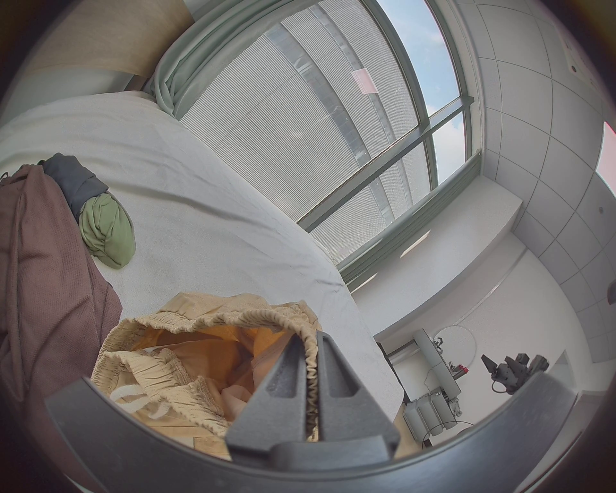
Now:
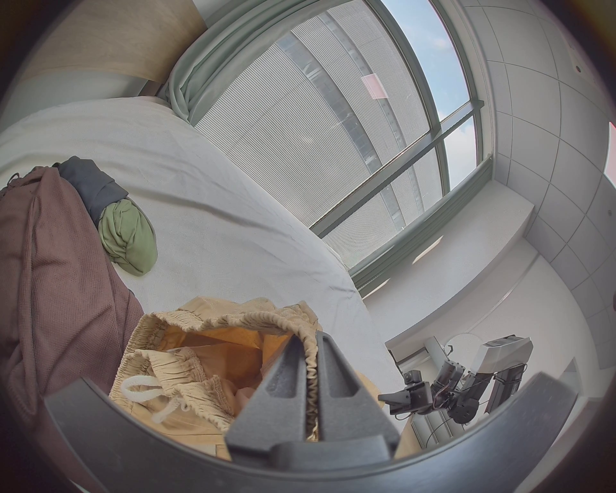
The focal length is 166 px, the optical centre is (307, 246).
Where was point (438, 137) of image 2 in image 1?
[426, 132]
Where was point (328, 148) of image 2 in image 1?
[315, 141]
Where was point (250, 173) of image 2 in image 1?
[236, 167]
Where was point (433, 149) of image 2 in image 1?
[421, 144]
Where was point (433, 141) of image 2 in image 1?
[421, 135]
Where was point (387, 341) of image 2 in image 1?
[375, 334]
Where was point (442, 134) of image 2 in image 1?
[430, 128]
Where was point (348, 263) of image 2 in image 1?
[336, 258]
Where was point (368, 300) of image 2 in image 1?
[356, 294]
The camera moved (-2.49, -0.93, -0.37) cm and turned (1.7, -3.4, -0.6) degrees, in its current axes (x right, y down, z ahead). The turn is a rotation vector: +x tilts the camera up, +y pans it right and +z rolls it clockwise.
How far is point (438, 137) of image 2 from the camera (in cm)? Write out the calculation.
Same point in image 1: (426, 132)
Lens distortion: too large to triangulate
Depth ≈ 115.2 cm
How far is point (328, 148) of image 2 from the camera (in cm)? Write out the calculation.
Same point in image 1: (315, 141)
Lens distortion: too large to triangulate
Depth ≈ 117.8 cm
